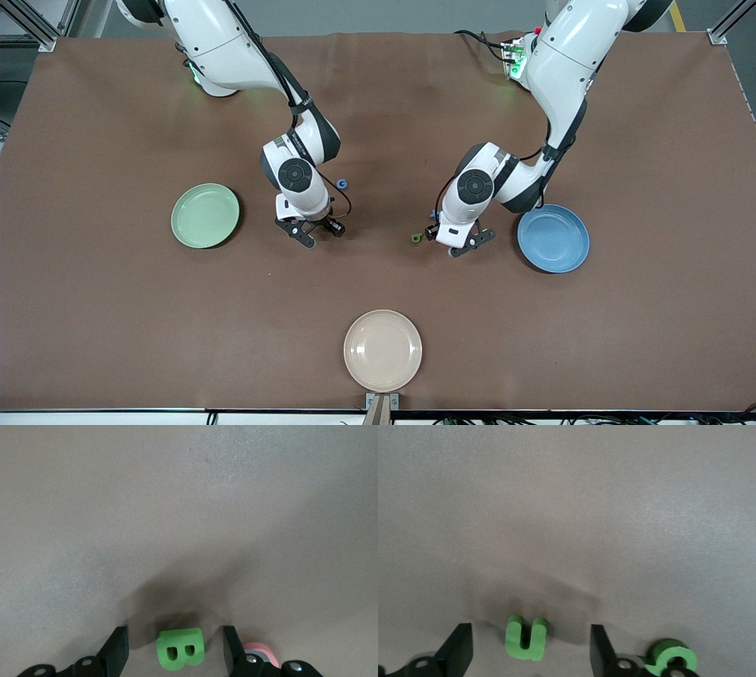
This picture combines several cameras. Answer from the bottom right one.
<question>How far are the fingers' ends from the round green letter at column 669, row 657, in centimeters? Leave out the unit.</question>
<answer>8.2</answer>
